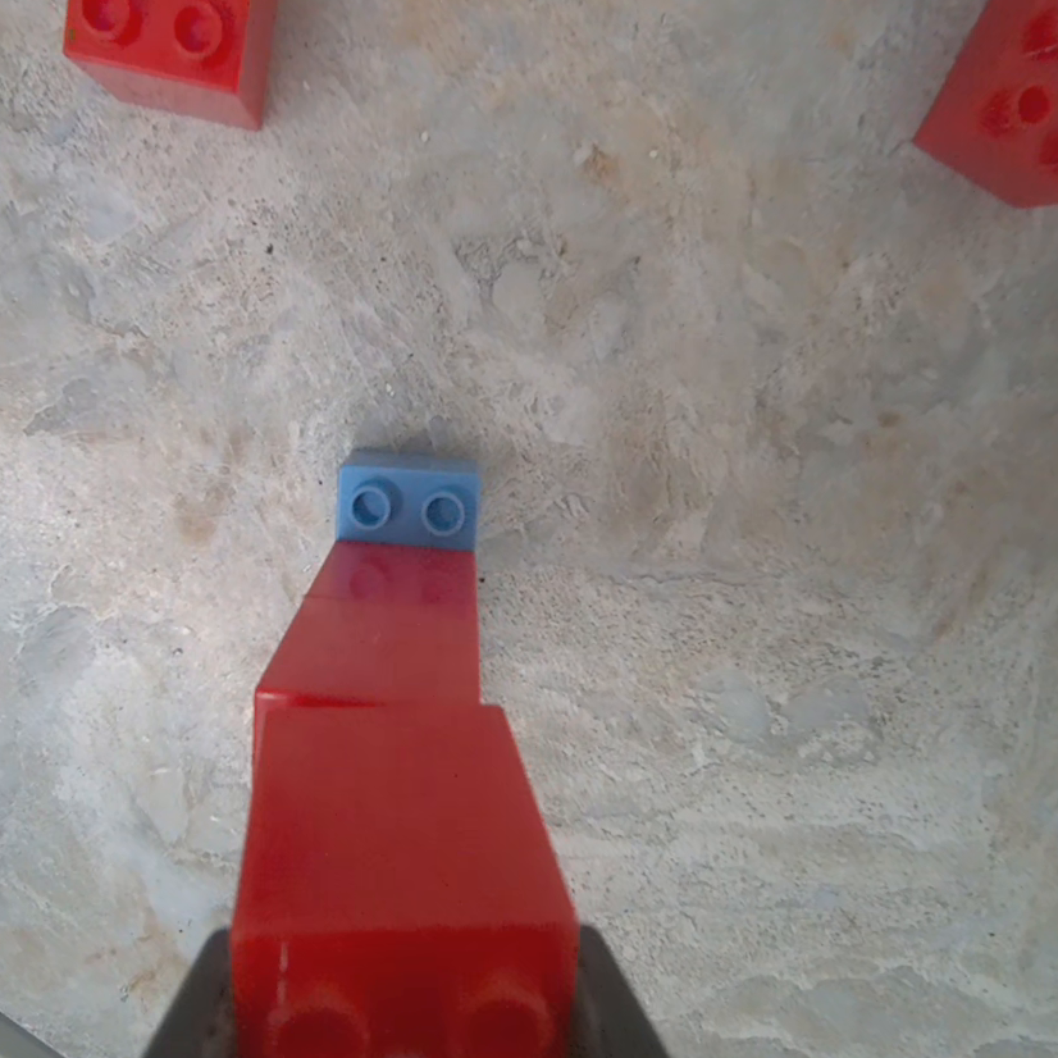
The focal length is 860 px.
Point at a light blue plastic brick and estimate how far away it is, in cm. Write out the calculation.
Location: (406, 496)
Edges: (338, 493), (478, 506)
Span in pixels = √((478 - 338)² + (506 - 493)²) = 141 px
Actual span ≈ 3.1 cm
Distance from the camera = focal length · actual span / span in pixels = 860 · 3.1 / 141 = 18.9 cm
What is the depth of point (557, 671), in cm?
22.3
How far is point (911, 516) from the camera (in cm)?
21.9
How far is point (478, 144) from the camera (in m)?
0.20
